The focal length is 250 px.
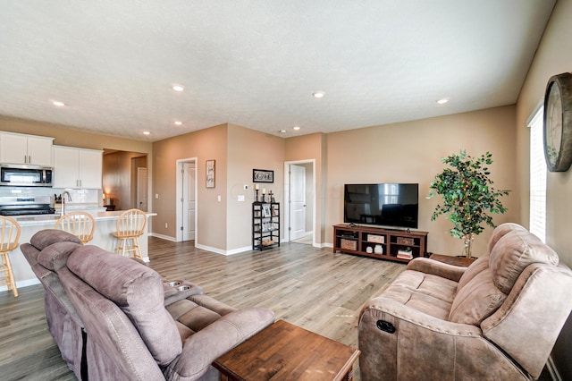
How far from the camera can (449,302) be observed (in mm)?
1888

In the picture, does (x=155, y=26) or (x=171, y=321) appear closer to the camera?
(x=171, y=321)

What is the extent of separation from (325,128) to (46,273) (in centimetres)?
498

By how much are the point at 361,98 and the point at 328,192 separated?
2.60 metres

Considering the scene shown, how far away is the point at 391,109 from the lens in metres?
4.23

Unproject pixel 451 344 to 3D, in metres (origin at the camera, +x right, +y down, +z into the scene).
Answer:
(0.82, 0.76, 1.26)

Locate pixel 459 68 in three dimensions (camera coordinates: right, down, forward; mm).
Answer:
(1938, -1360, 2830)

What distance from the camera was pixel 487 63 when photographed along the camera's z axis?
2.74 m

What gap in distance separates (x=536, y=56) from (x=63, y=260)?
13.8ft

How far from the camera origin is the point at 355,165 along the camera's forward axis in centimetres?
555

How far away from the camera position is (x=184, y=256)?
197 inches

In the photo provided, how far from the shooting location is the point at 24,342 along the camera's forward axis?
7.20ft

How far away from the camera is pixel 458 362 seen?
124 centimetres

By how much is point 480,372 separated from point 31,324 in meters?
3.66

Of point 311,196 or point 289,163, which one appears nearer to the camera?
point 289,163

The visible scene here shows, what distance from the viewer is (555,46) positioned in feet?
6.39

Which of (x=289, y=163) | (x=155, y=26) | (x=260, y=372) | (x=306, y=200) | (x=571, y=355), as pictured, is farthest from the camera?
(x=306, y=200)

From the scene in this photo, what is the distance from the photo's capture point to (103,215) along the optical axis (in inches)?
160

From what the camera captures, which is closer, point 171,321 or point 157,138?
point 171,321

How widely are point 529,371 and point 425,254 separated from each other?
354 centimetres

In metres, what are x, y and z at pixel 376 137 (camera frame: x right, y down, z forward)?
(1.88, -1.10, 5.27)

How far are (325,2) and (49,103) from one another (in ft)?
14.9

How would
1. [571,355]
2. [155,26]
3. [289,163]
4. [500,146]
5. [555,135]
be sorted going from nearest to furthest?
[571,355]
[555,135]
[155,26]
[500,146]
[289,163]
